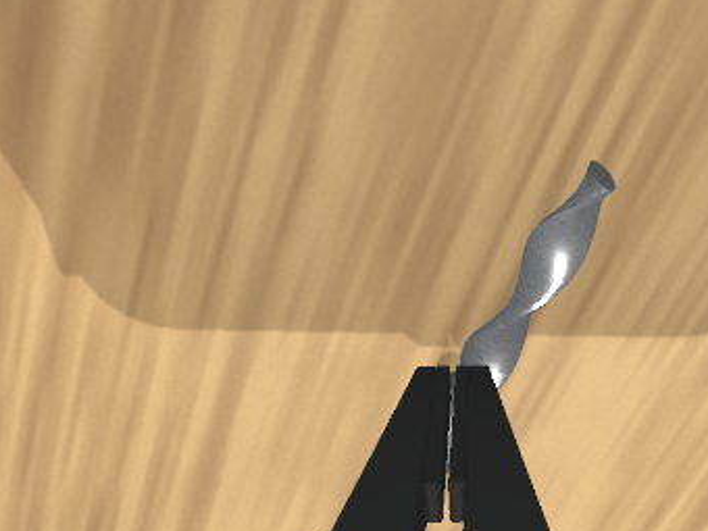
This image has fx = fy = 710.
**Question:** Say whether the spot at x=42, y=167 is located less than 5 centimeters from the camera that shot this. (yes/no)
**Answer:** no

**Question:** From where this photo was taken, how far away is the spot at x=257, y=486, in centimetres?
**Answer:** 15.3 centimeters

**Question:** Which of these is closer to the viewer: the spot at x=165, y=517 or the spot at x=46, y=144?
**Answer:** the spot at x=46, y=144

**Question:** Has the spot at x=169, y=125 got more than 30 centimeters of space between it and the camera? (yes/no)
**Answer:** no

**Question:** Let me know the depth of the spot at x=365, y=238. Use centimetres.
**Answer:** 11.8 centimeters

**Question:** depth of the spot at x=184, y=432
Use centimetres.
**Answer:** 14.9 centimeters

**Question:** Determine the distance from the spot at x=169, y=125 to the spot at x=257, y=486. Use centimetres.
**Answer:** 7.5 centimeters

